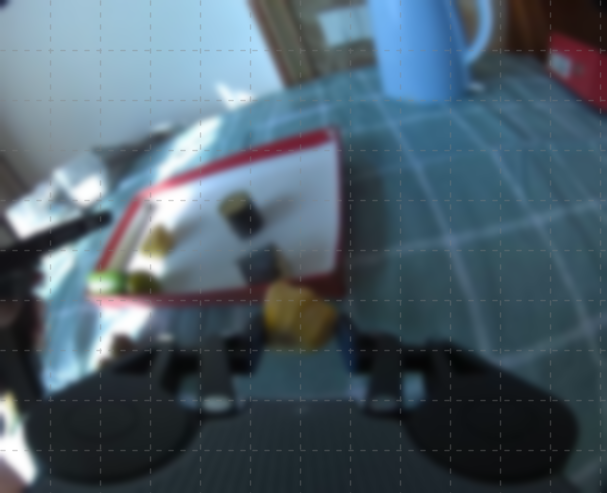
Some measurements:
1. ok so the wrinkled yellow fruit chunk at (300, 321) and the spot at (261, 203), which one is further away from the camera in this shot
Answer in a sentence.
The spot at (261, 203) sits farther back.
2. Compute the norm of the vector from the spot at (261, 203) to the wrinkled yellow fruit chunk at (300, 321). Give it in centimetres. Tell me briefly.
Around 20.6 centimeters, point to point.
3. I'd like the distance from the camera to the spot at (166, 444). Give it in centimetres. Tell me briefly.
4.1 centimeters from the camera.
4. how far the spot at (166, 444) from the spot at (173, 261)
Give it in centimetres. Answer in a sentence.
It's about 28.4 centimeters.
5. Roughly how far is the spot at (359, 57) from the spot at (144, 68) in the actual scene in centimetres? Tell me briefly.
Around 59.0 centimeters.
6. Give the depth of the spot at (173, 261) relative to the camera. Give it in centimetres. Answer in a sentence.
It's 29.8 centimeters away.
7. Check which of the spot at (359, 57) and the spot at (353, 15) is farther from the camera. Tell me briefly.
The spot at (359, 57), by depth.
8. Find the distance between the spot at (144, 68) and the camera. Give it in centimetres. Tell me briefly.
59.0 centimeters.
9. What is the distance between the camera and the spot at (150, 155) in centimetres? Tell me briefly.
About 59.5 centimeters.
